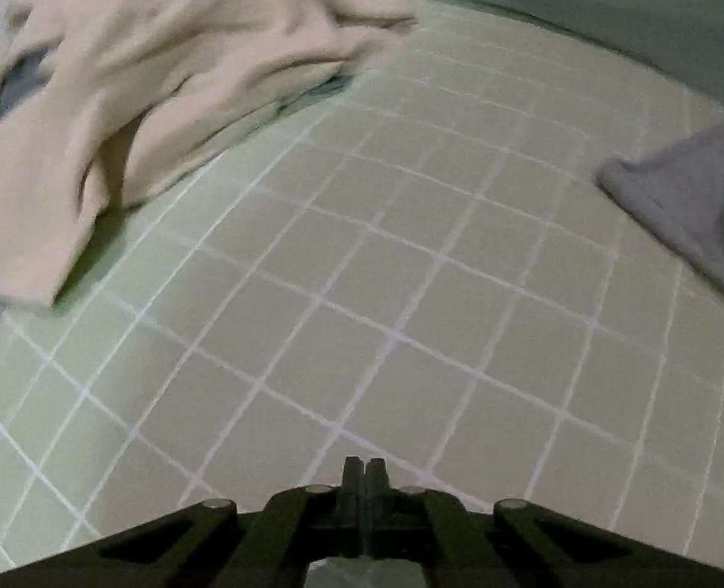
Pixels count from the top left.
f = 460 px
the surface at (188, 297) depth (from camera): 0.208 metres
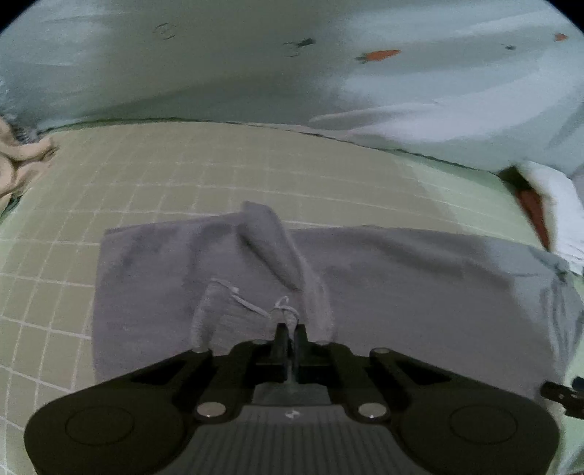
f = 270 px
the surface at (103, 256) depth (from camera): 0.186 metres
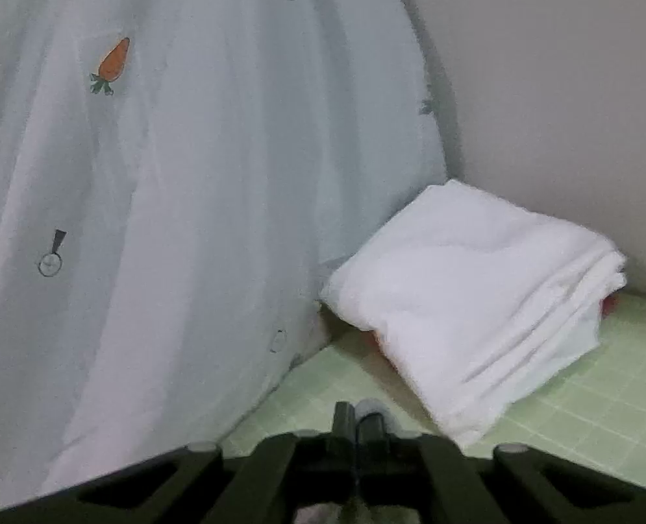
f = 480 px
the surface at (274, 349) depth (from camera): 0.579 metres
